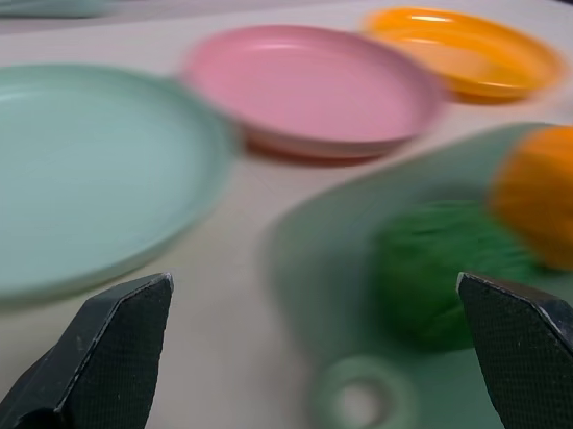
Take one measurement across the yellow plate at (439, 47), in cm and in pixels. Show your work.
Physical size ~ 18.8 cm
Opposite edges: (367, 23), (550, 85)
Apparent size = sqrt((550 - 367)**2 + (85 - 23)**2) = 193 px
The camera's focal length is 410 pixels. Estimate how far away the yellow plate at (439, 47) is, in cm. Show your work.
Distance = focal length * physical size / apparent size = 410 * 18.8 / 193 = 39.9 cm
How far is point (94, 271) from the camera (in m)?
0.17
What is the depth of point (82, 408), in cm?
6.1
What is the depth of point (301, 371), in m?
0.16
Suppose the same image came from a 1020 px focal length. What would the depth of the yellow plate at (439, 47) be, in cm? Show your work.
Distance = focal length * physical size / apparent size = 1020 * 18.8 / 193 = 99.4 cm
